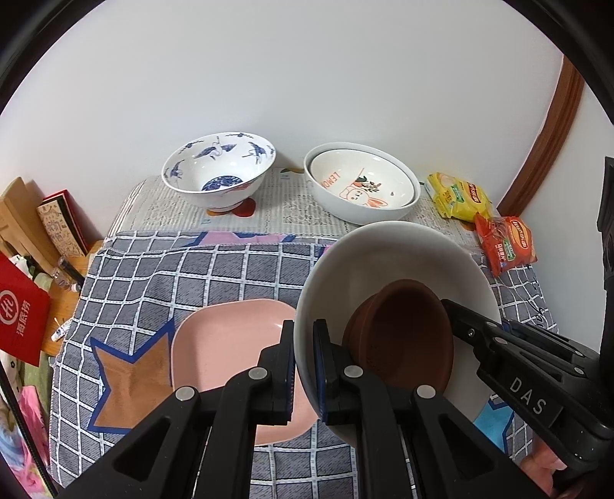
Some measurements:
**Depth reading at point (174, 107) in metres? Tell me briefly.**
Looks like 0.310 m.

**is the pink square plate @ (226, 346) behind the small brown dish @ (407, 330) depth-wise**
Yes

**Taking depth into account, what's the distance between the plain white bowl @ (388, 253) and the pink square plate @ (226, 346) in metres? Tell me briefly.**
Looks like 0.190 m.

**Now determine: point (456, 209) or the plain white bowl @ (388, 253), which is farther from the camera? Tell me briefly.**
Point (456, 209) is more distant.

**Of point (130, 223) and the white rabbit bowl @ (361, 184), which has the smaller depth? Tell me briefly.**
Point (130, 223), it seems.

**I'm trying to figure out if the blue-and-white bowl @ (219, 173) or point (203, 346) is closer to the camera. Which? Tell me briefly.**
That's point (203, 346).

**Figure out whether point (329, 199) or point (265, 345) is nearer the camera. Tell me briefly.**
Point (265, 345) is nearer.

